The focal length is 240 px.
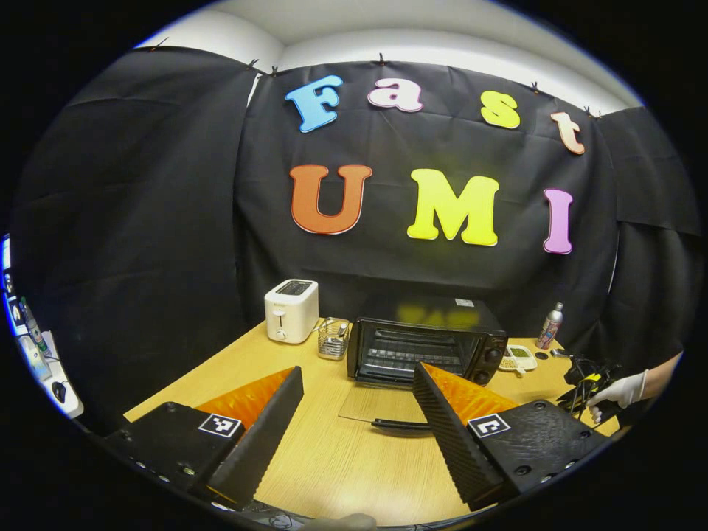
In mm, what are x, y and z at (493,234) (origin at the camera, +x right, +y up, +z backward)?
(491, 129, -720)

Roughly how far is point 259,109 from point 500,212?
42.72 inches

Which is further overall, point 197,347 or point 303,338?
point 197,347

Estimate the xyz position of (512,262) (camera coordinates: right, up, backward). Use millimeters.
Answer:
(563, 14, -705)

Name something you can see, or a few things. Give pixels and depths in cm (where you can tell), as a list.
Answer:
- small wire basket [333, 338]
- white toaster [291, 310]: 58.2 cm
- black electric oven [425, 346]: 55.5 cm
- wooden table [335, 457]

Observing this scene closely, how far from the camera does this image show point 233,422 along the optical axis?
63 mm

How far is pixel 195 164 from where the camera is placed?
608mm

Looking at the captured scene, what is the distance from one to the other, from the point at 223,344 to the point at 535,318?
127.3 centimetres

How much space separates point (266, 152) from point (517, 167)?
970mm

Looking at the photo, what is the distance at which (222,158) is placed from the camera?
2.302ft

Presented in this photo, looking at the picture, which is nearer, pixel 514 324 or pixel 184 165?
pixel 184 165

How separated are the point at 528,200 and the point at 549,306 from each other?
1.569ft

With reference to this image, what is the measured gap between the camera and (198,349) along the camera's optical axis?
0.707 metres

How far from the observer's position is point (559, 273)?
65.7 centimetres

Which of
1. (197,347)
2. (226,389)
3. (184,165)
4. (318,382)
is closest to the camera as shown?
(226,389)

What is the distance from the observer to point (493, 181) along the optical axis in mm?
695

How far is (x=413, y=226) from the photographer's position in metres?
0.779

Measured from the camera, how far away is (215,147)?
66.0 cm
